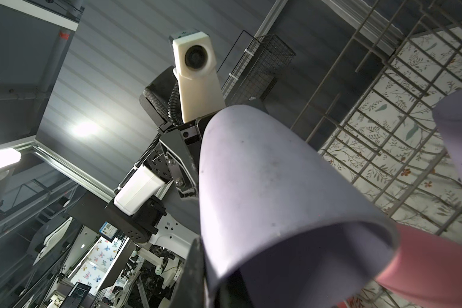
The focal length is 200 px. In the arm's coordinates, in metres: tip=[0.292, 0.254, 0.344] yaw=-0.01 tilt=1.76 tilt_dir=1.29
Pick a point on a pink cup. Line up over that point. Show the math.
Pink cup: pixel (435, 272)
Going straight down, the gripper lands at: (289, 302)
Error right in the picture ≈ 0.054 m
Error up in the picture ≈ 0.091 m
Picture right, in the arm's axes = (cos(yaw), sin(yaw)) = (cos(-0.01), sin(-0.01)) = (1.000, -0.010)
Picture up, in the arm's axes = (-sin(yaw), cos(yaw)) = (0.010, 1.000)
Move = error right × picture right + error up × picture up = 0.054 × (1.000, -0.010) + 0.091 × (0.010, 1.000) = (0.055, 0.090) m
Target = tip + move = (0.292, 0.254) + (0.055, 0.090) = (0.347, 0.344) m
Distance to move = √(0.055² + 0.090²) = 0.105 m
Lined up already (within 0.02 m)? 0.105 ≥ 0.02, so no
